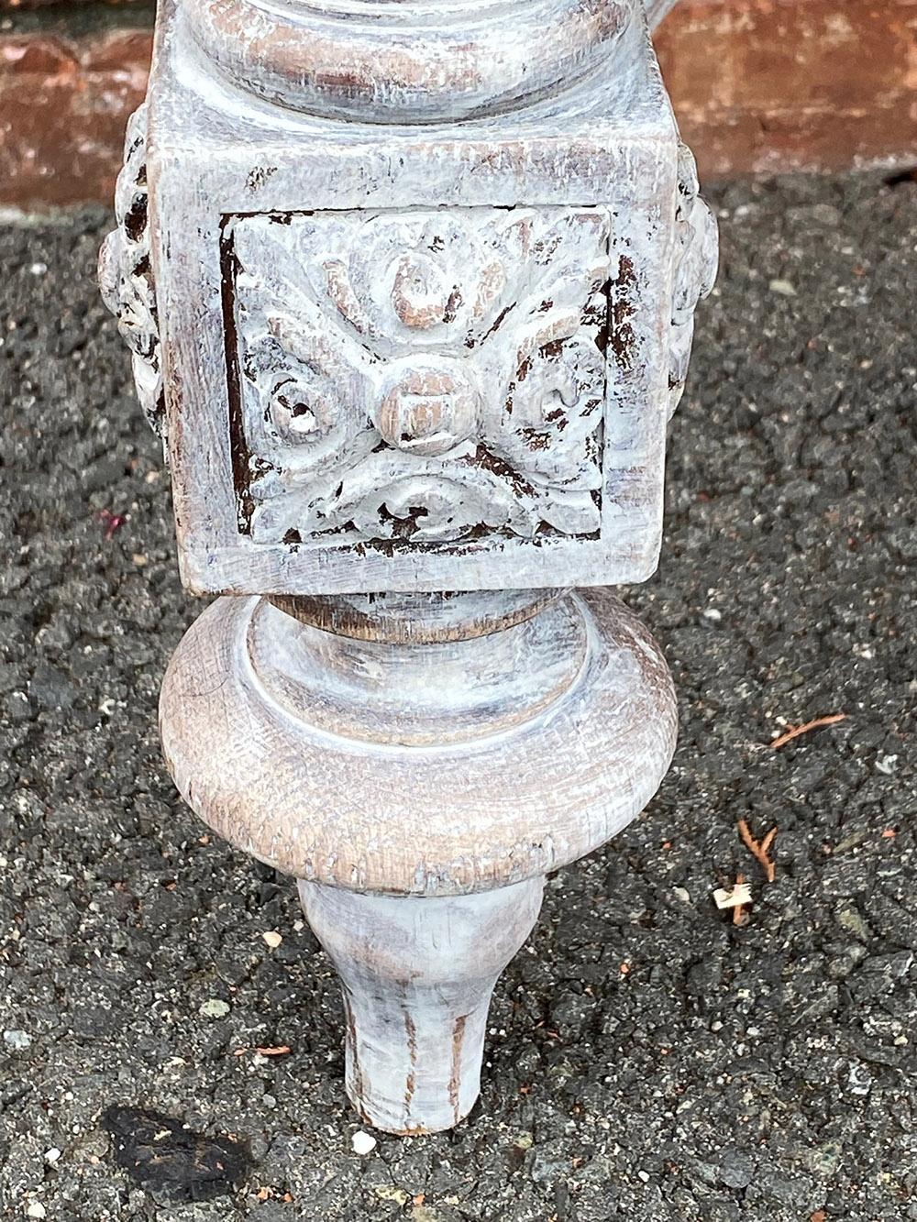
**From where this photo was taken, how far away is the tapered leg foot? Give it in centimetres.**
approx. 48.6 cm

**Compute the norm of the vector from the small twig on ground seen at (807, 729) to the tapered leg foot seen at (417, 993). Give it in centimetres.**
approx. 14.7 cm

**Please report the distance between the lens and the small twig on ground seen at (807, 729). Give it in centimetres.**
approx. 59.7 cm

**How far into the scene is the point at (228, 952), counting from the camera? Give it in centimetres.**
approx. 54.9 cm

**Where along the depth axis is the point at (426, 675), counting from the camera? Give it in centimetres.**
approx. 45.5 cm

**What distance is the point at (585, 216) from the camera at? Give it in centimetres.**
approx. 40.4 cm

